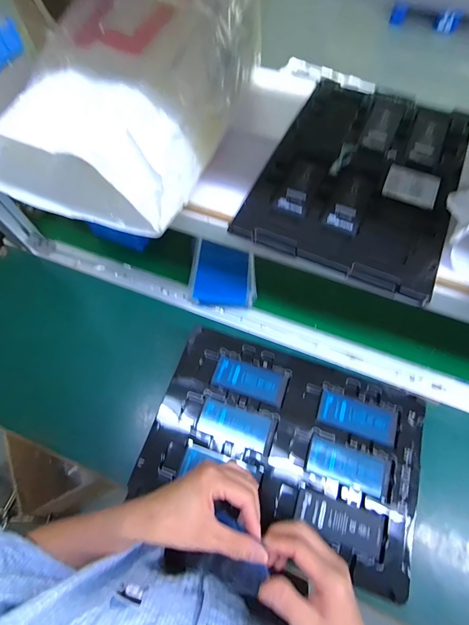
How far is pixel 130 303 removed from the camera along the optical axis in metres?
0.780

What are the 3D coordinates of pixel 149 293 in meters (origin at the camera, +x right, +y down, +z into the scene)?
(-0.164, -0.036, 0.617)

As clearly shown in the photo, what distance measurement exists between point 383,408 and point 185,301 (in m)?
0.368

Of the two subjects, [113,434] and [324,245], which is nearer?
[324,245]

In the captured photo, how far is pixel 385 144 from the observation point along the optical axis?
42.5 cm

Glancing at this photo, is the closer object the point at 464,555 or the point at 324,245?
the point at 324,245

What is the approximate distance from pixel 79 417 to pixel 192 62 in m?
0.711

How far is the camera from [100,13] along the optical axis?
1.055ft

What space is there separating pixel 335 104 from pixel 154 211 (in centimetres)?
32.7

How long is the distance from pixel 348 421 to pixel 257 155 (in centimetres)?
37.4

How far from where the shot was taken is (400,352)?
0.550 meters

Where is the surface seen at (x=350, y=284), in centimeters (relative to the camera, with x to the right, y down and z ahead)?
(12.9, -3.1, 35.5)

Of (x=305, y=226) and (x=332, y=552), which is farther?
(x=305, y=226)

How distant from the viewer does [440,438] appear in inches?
19.78

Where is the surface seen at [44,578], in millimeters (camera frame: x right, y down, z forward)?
(-186, 260, 313)

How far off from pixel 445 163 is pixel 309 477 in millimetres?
432

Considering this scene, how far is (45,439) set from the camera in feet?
2.220

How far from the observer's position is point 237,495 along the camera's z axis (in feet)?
0.995

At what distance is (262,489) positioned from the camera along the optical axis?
38.6cm

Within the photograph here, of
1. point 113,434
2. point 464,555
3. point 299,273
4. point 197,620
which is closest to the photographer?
point 197,620

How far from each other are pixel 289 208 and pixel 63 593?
43.2 cm

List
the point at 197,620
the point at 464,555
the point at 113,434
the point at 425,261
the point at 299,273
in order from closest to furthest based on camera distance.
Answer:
the point at 197,620 < the point at 425,261 < the point at 464,555 < the point at 299,273 < the point at 113,434

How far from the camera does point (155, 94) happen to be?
11.66 inches
